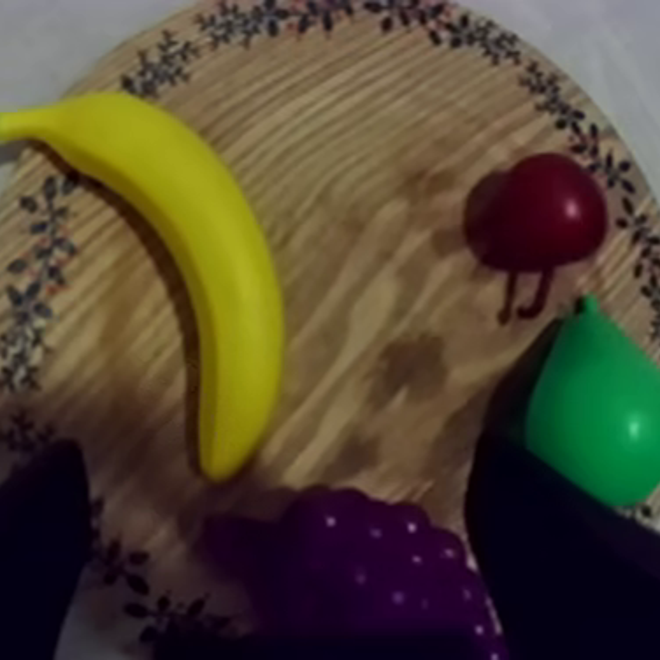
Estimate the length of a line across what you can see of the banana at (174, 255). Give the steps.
True span ≈ 13.0 cm
Opposite edges: (75, 97), (272, 411)
Apparent span = sqrt((272 - 75)^2 + (411 - 97)^2) = 371 px
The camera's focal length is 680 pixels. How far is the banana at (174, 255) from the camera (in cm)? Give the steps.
Depth = focal length * true span / apparent span = 680 * 13.0 / 371 = 23.8 cm
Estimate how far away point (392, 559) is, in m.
0.216
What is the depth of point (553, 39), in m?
0.313
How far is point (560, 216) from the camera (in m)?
0.248
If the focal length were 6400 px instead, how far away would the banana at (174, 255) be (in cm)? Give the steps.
Depth = focal length * true span / apparent span = 6400 * 13.0 / 371 = 224.3 cm
